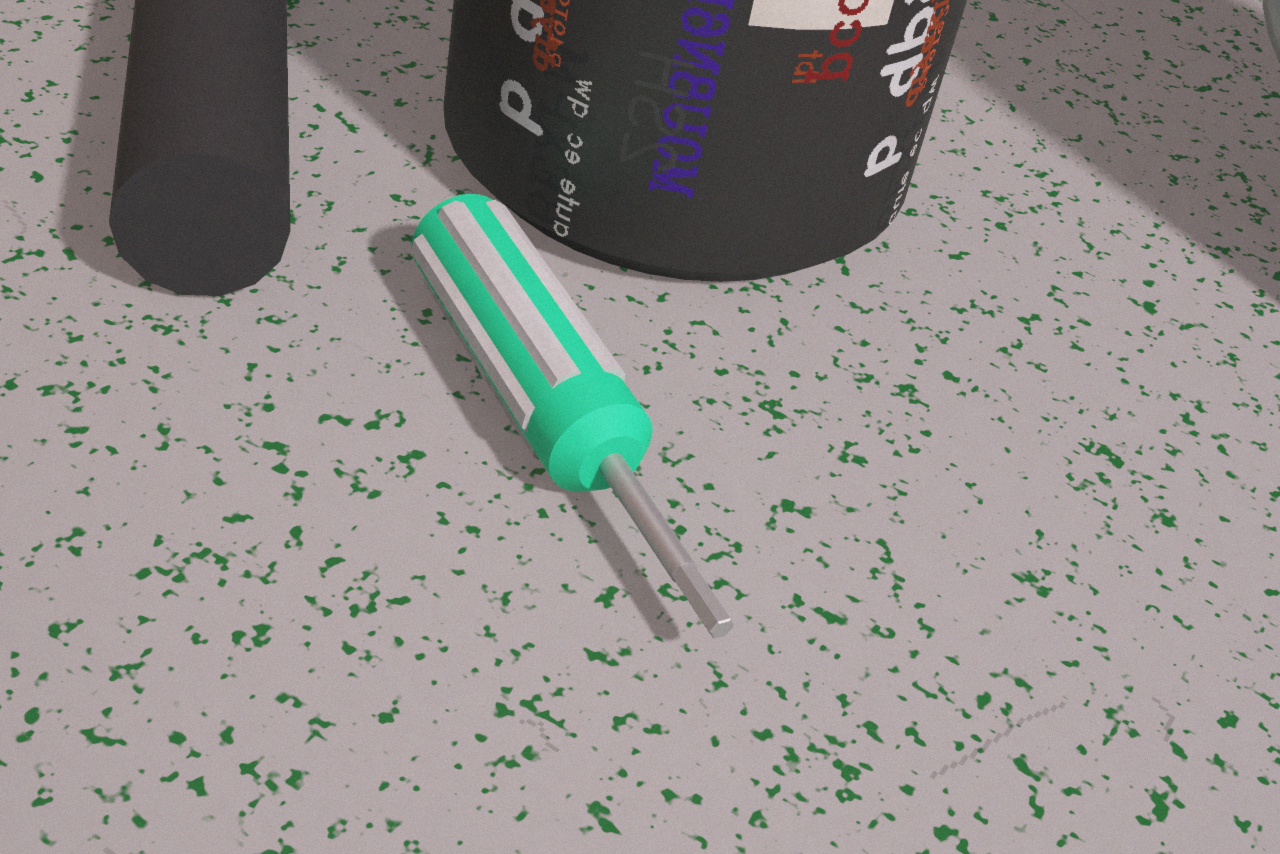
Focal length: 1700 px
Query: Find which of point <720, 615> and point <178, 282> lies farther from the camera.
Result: point <178, 282>
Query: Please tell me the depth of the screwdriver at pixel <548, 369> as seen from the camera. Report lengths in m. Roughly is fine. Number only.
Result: 0.23
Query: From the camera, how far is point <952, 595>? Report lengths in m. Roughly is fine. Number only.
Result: 0.23
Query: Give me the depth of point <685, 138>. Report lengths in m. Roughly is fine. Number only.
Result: 0.25
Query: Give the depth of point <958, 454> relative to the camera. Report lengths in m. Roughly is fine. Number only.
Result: 0.25
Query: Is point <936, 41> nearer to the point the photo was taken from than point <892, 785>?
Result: no
